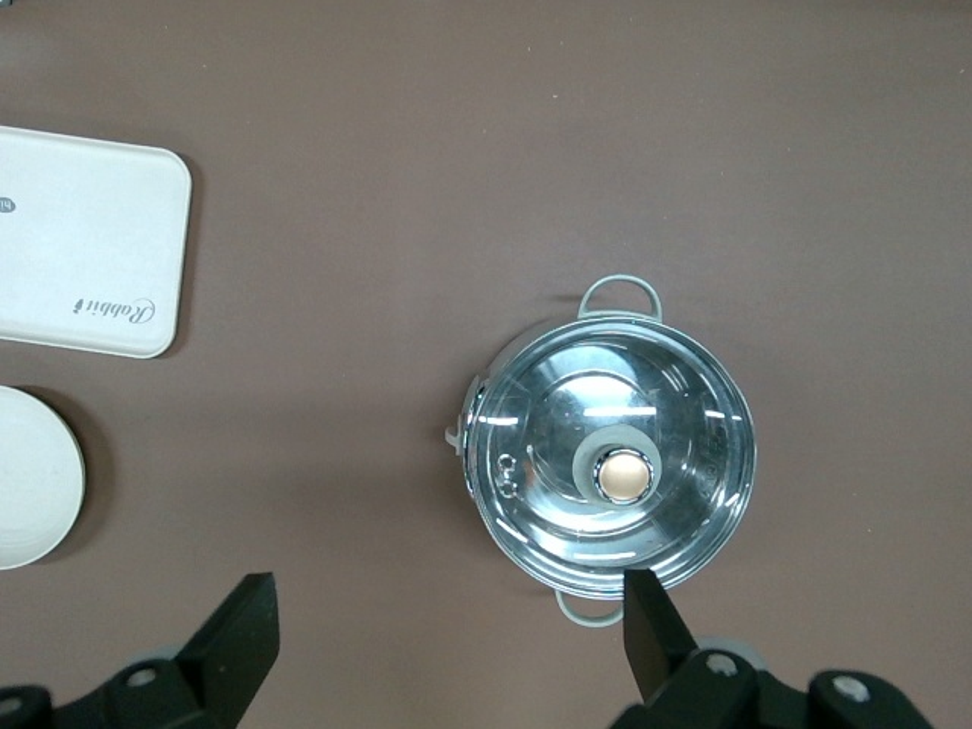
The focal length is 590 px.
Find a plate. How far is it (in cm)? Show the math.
Position in the image: (31, 479)
Endpoints: (43, 403), (43, 556)
Apparent size = 556 - 403 = 153 px
Real size: about 16.3 cm
Distance from the camera = focal length * real size / apparent size = 590 * 16.3 / 153 = 62.9 cm
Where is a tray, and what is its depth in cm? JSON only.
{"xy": [84, 245], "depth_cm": 61.7}
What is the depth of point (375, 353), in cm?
62.4
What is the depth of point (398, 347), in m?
0.623
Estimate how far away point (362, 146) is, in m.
0.610
